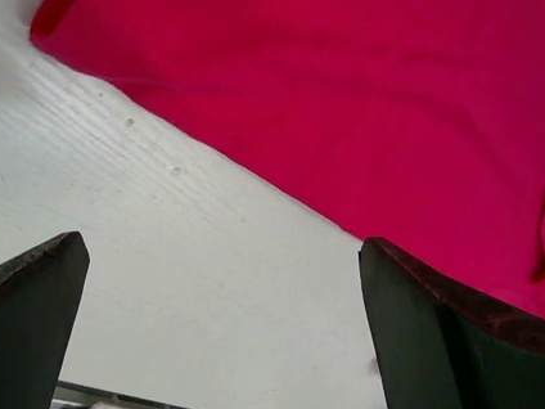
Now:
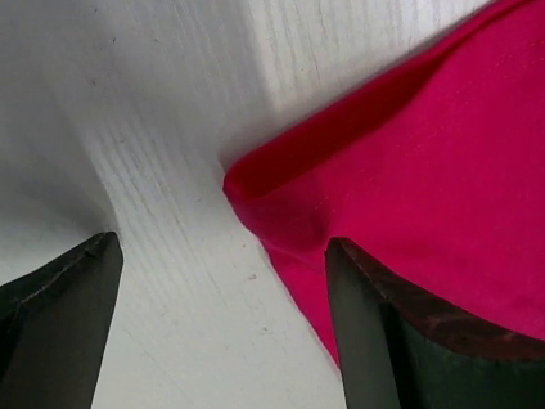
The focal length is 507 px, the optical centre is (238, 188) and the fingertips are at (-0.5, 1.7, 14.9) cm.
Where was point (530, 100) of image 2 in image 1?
out of view
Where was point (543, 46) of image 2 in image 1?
out of view
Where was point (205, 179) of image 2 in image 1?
[20, 43]
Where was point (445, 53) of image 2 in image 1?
out of view
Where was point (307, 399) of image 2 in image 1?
[265, 224]
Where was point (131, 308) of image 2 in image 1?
[40, 186]
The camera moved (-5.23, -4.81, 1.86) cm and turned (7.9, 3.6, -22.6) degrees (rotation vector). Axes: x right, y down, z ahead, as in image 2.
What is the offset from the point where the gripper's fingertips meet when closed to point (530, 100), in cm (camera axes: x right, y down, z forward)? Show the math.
In image 1: out of view, so can't triangulate
Depth by eye ≈ 16.0 cm
Right of the camera = (x - centre x) * depth / focal length = (530 - 238) * 16.0 / 507 = 9.2 cm
Down from the camera = (y - centre y) * depth / focal length = (100 - 188) * 16.0 / 507 = -2.8 cm
From the fingertips = (right, down, depth) - fingertips = (9.2, -2.8, 16.0) - (-0.5, 1.7, 14.9) = (9.7, -4.5, 1.1) cm
Between the fingers? no
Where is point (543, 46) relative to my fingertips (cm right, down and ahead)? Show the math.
In image 1: out of view, so can't triangulate
Depth by eye ≈ 14.6 cm
Right of the camera = (x - centre x) * depth / focal length = (543 - 238) * 14.6 / 507 = 8.8 cm
Down from the camera = (y - centre y) * depth / focal length = (46 - 188) * 14.6 / 507 = -4.1 cm
From the fingertips = (right, down, depth) - fingertips = (8.8, -4.1, 14.6) - (-0.5, 1.7, 14.9) = (9.3, -5.8, -0.3) cm
Between the fingers? no
